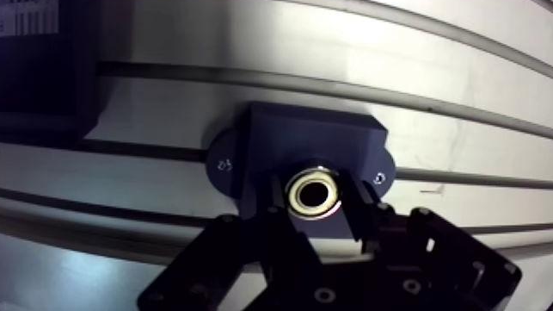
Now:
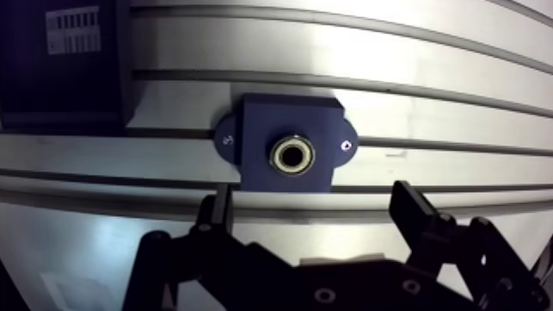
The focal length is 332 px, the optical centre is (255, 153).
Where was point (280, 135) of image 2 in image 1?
[300, 164]
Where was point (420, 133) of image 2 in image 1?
[462, 165]
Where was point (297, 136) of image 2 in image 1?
[322, 167]
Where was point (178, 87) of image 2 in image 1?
[158, 88]
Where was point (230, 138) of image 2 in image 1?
[227, 162]
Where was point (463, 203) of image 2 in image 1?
[495, 246]
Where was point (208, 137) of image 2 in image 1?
[198, 159]
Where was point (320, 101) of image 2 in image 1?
[354, 118]
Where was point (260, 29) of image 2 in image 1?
[276, 14]
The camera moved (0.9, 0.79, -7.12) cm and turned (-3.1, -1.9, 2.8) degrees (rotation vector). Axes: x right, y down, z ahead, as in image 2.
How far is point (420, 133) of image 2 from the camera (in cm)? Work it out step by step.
In image 1: (462, 165)
Lens distortion: too large to triangulate
Estimated depth ≈ 27.4 cm
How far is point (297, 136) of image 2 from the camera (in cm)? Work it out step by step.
In image 1: (322, 167)
Lens distortion: small
Without the rotation = (322, 167) rotated by (3.1, 1.9, -2.8) degrees = (334, 145)
Disparity in x = 334 - 297 = 37 px
Pixels from centre = 334 - 255 = 79 px
Depth = (focal length * move right - pixels from centre * move ahead) / disparity = (332 * 0.9 - 79 * (-7.12)) / 37 = (298.8 - (-562.48)) / 37 = 861.28 / 37 = 23.3 cm
